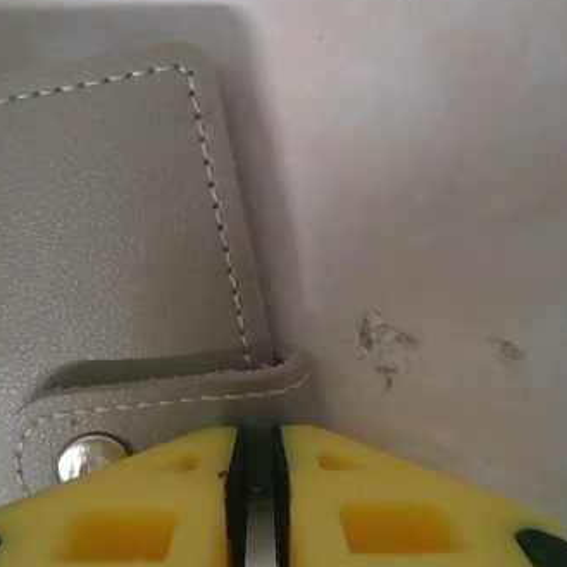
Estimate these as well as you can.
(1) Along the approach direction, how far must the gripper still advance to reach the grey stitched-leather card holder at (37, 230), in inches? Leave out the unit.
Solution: 0.5
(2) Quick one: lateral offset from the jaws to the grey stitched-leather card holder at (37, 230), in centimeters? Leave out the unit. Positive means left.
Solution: 3.1
